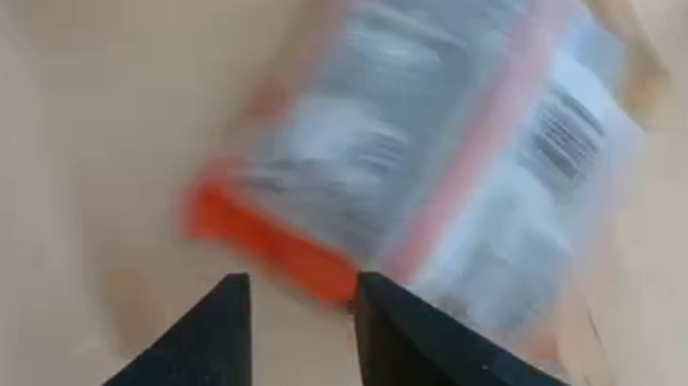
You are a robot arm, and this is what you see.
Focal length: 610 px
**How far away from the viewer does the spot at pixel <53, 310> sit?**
Measured from the camera, the spot at pixel <53, 310> is 16.8 cm away.

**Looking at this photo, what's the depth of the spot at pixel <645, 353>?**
The spot at pixel <645, 353> is at a depth of 22.9 cm.

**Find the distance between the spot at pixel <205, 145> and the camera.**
Looking through the camera, the spot at pixel <205, 145> is about 19.0 cm away.

